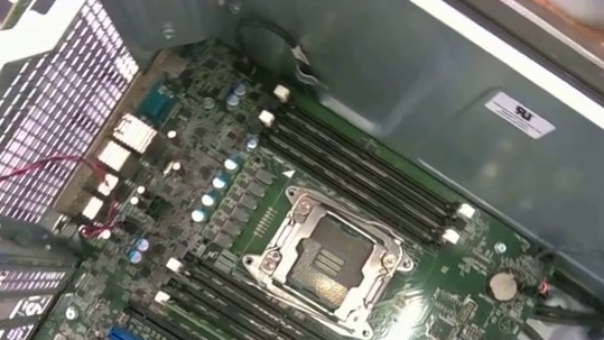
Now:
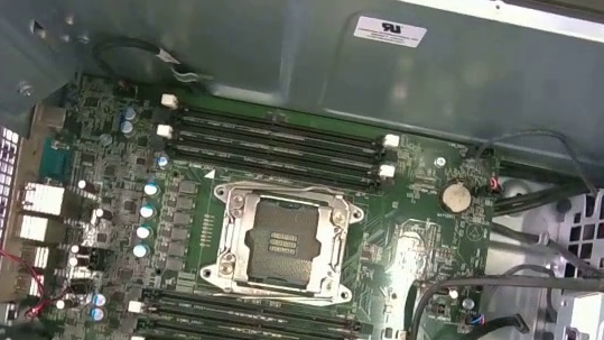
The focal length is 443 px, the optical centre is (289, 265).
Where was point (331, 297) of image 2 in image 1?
[352, 330]
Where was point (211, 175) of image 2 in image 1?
[289, 174]
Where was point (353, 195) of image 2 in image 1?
[410, 246]
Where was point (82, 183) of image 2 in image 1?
[172, 133]
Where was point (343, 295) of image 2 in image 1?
[364, 333]
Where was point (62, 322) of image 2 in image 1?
[99, 251]
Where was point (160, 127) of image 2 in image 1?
[264, 113]
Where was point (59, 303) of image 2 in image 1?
[106, 233]
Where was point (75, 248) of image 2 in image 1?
[141, 189]
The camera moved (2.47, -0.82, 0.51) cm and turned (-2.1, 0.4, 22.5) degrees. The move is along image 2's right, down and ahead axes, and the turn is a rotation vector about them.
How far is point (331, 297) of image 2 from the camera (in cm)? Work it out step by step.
Same point in image 1: (352, 330)
Lens distortion: small
Corrected for the turn = (352, 330) rotated by (2.1, -0.4, -22.5) degrees = (366, 286)
Disparity in x = 366 - 331 = 35 px
Pixels from centre = 366 - 289 = 77 px
Depth = (focal length * move right - pixels from centre * move ahead) / disparity = (443 * 2.47 - 77 * 0.51) / 35 = (1094.21 - 39.27) / 35 = 1054.94 / 35 = 30.1 cm
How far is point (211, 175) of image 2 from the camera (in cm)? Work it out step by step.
Same point in image 1: (289, 174)
Lens distortion: small
Corrected for the turn = (289, 174) rotated by (2.1, -0.4, -22.5) degrees = (248, 165)
Disparity in x = 248 - 211 = 37 px
Pixels from centre = 248 - 289 = -41 px
Depth = (focal length * move right - pixels from centre * move ahead) / disparity = (443 * 2.47 - (-41) * 0.51) / 37 = (1094.21 - (-20.91)) / 37 = 1115.12 / 37 = 30.1 cm
